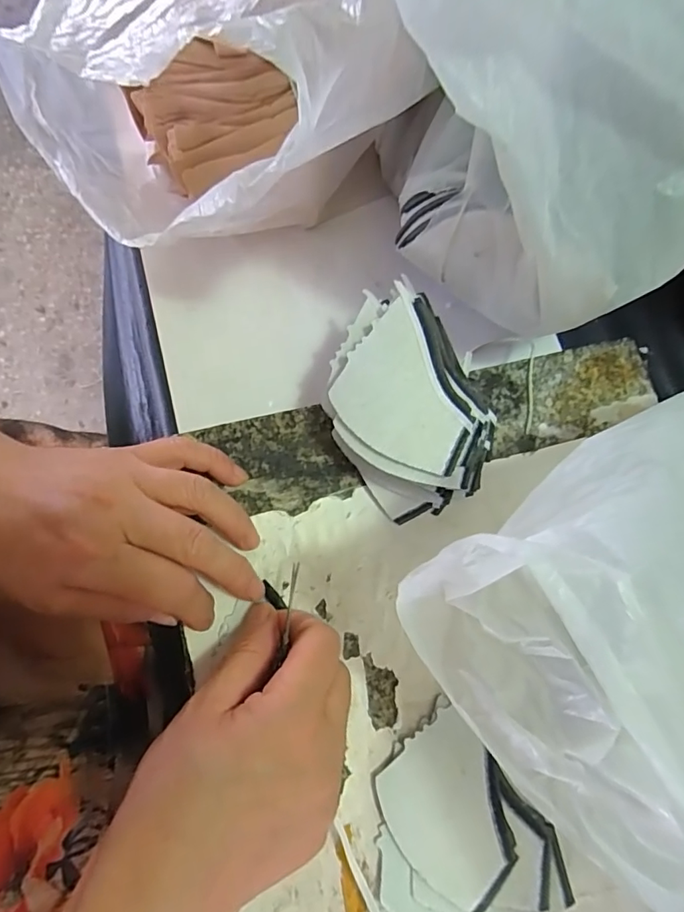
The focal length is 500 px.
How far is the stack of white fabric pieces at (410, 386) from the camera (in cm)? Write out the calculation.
Edge pixels: (365, 293), (478, 487)
True span ~ 12.3 cm
Span in the image = sqrt((478 - 365)**2 + (487 - 293)**2) = 225 px
Distance = focal length * true span / span in the image = 500 * 12.3 / 225 = 27.3 cm
